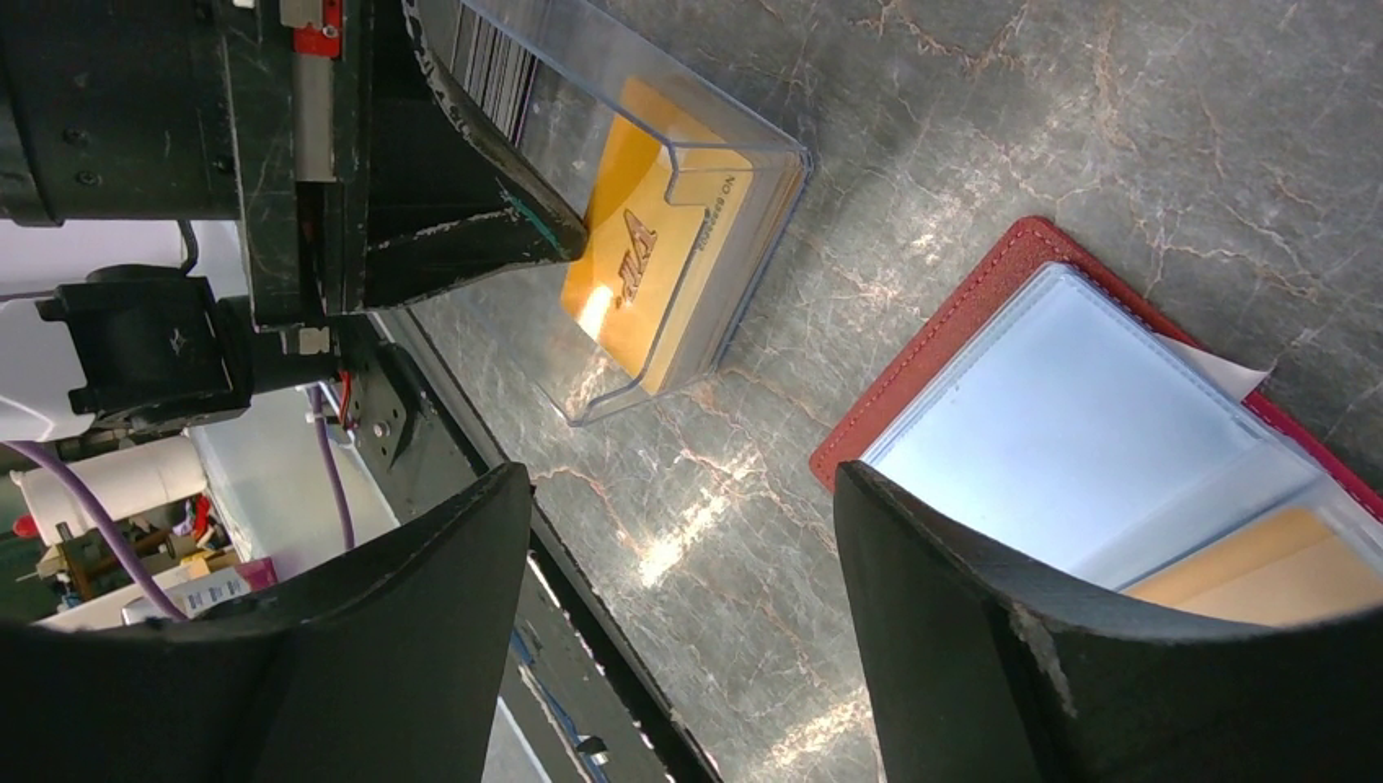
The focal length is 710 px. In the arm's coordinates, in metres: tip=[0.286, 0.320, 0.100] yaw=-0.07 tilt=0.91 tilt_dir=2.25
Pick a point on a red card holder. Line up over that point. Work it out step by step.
Red card holder: at (1034, 243)
Where the gripper would land: (875, 391)
Offset right in the image ≈ 0.040 m
Offset up in the image ≈ 0.045 m
Image right, in the arm's axes = (cos(yaw), sin(yaw)) = (cos(-0.07), sin(-0.07)) = (0.998, -0.070)
Image up, in the arm's axes = (-sin(yaw), cos(yaw)) = (0.070, 0.998)
Move = offset right × image right + offset up × image up = 0.040 × (0.998, -0.070) + 0.045 × (0.070, 0.998) = (0.043, 0.042) m
Goal = tip + move = (0.286, 0.320) + (0.043, 0.042) = (0.329, 0.362) m
Distance to move = √(0.043² + 0.042²) = 0.060 m
Lined up already (within 0.02 m)? 0.060 ≥ 0.02, so no
